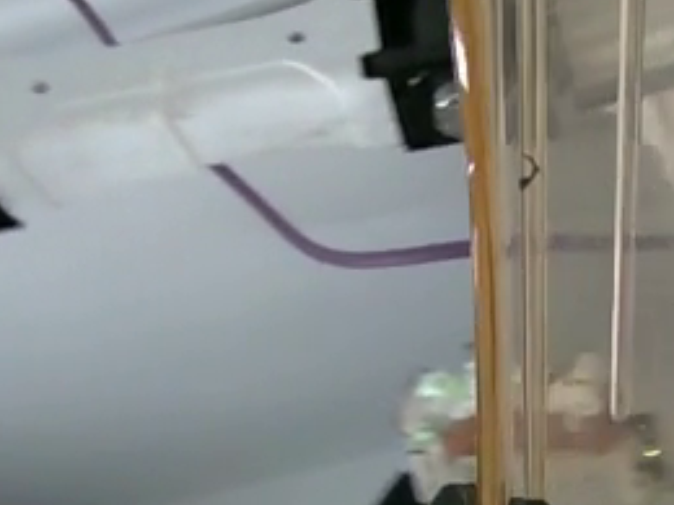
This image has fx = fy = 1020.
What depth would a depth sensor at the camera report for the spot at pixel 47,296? 145.3 cm
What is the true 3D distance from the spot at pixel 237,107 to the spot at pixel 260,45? 3.0 cm
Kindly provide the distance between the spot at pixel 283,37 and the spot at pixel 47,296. 104.1 cm
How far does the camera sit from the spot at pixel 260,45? 49.1 cm
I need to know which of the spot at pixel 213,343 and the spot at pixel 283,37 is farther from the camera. the spot at pixel 213,343
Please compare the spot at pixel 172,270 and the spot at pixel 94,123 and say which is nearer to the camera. the spot at pixel 94,123
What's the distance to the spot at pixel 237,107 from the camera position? 49.5 cm
